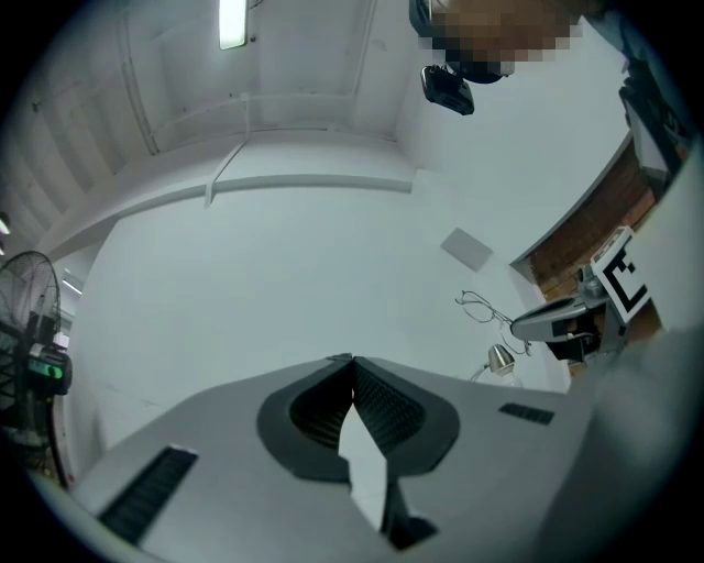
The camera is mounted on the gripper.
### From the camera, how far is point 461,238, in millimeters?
652 millimeters

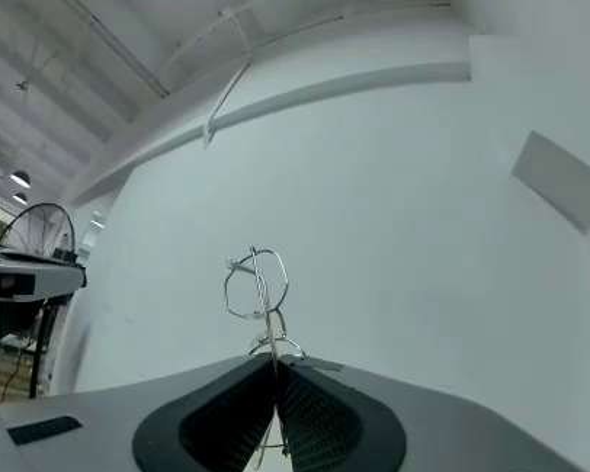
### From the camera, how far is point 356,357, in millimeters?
385 millimeters

